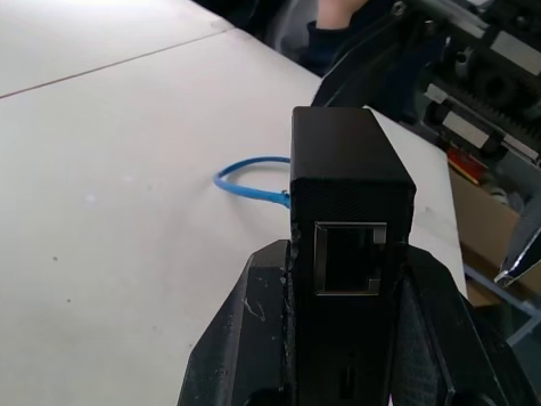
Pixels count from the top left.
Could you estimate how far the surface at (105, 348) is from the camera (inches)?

8.2in

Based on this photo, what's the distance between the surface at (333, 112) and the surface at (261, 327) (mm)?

63mm

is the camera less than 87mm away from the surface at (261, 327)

Yep

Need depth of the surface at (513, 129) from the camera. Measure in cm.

14.7cm

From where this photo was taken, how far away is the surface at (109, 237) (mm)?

260mm

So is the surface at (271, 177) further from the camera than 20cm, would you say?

Yep

